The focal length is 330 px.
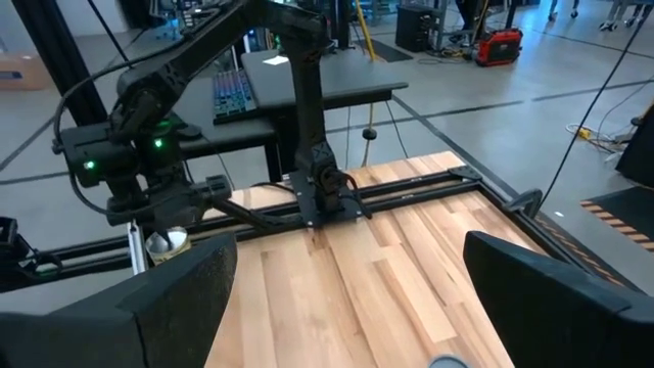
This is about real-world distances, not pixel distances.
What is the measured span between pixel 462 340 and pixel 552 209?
1910 mm

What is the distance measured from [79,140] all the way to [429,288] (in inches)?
22.24

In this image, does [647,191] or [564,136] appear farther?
[564,136]

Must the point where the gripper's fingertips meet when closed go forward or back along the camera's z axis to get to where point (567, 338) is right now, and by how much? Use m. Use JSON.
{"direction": "back", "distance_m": 0.040}

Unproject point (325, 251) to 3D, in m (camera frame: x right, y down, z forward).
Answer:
(-0.001, 0.130, 0.654)

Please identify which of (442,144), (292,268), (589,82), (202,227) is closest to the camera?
(292,268)

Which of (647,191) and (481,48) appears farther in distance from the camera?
(481,48)

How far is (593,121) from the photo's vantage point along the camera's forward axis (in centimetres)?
288.8

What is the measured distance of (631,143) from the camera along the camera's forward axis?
2.137 metres

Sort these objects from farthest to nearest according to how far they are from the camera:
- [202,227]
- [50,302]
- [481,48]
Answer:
[481,48] > [50,302] > [202,227]

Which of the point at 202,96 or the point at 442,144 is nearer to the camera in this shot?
the point at 202,96

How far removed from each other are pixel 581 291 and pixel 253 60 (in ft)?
4.478

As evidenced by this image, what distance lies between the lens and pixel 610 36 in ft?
16.502

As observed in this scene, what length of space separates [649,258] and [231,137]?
2.080 meters

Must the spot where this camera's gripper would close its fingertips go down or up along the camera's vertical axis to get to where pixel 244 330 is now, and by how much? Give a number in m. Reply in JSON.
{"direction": "down", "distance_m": 0.211}

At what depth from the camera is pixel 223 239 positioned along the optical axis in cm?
9.5

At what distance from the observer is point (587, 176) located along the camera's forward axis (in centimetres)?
224.5

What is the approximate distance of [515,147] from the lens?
262.8 centimetres

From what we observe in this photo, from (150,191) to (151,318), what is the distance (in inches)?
18.20

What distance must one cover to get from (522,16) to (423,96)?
11.870 ft

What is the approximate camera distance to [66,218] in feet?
6.890

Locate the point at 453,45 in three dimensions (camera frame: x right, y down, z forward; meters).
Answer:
(1.876, -2.073, 4.852)

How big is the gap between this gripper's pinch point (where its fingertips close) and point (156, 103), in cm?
40.1

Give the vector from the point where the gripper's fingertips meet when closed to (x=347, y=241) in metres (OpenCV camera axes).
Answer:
(0.034, 0.094, 0.563)

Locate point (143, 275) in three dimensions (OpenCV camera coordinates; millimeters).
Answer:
(-40, 19, 72)

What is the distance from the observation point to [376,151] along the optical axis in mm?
2679

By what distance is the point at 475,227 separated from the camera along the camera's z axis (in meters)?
0.692
